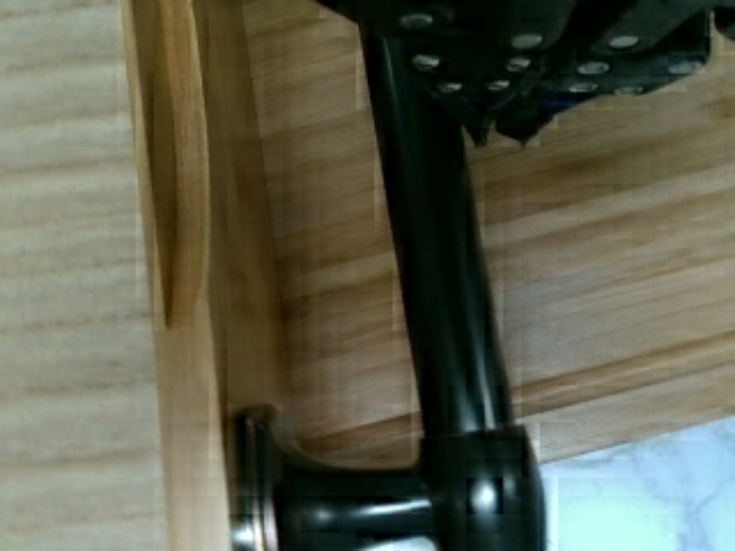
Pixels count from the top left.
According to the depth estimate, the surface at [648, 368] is twenty-two centimetres from the camera.
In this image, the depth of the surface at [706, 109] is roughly twenty-four centimetres.
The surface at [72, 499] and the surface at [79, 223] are nine centimetres apart.
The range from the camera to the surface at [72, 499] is twenty-two centimetres.
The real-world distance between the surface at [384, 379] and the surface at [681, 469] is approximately ten centimetres.
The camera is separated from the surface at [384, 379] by twenty-three centimetres.
